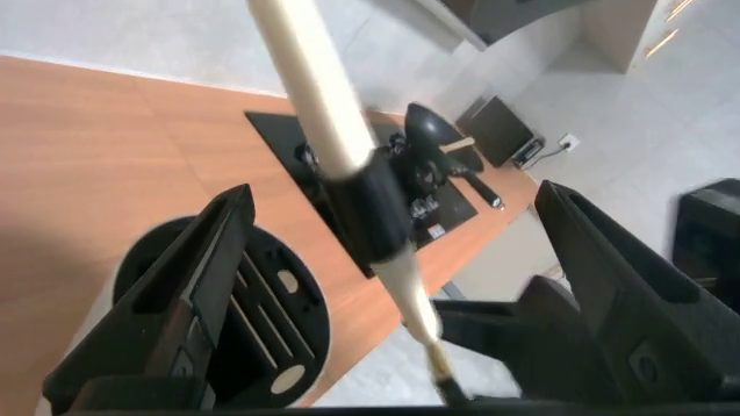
**Question:** Quick one: depth of the black slotted insert @ (249, 318)? A rough figure will do. Reply in plain English.
**Answer:** 24 cm from the camera.

**Question:** Between the black slotted insert @ (249, 318) and the surface at (275, 384), what's the distance? A rough figure will do. Reply in plain English.
**Answer:** 4 cm or so.

**Question:** Please report how much more distance separates the camera from the surface at (715, 19) than from the surface at (708, 202). A rough figure will do. Reply in plain English.
**Answer:** About 126 cm further away.

**Question:** What's the distance from my viewpoint to the surface at (304, 200)? A rough figure will do. Reply in plain English.
**Answer:** Depth: 64 cm.

